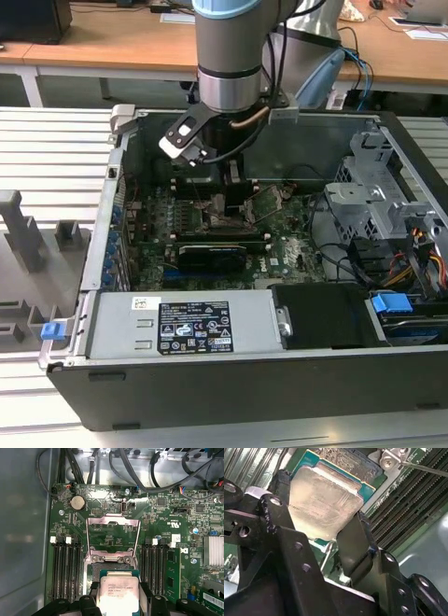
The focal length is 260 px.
Between the thin locking lever at pixel [445, 475] and the cpu at pixel [324, 498], the distance is 2.5 inches.
Between the spot at pixel [438, 498] and the spot at pixel [357, 549], the distance is 3.8 inches.
Between the spot at pixel [325, 448] and the spot at pixel [229, 511], the distance is 3.7 inches.
Between the spot at pixel [370, 534] and the spot at pixel [306, 511], the distance is 1.5 inches.
The thin locking lever at pixel [445, 475] appears at a camera distance of 5.5 inches.
From the camera's viewpoint, the closer of the cpu at pixel [324, 498] and the spot at pixel [325, 448] is the cpu at pixel [324, 498].
Of the spot at pixel [370, 534] and the spot at pixel [242, 515], the one with the larger depth is the spot at pixel [370, 534].
The nearer to the camera, of the spot at pixel [357, 549] and the spot at pixel [438, 498], is the spot at pixel [357, 549].
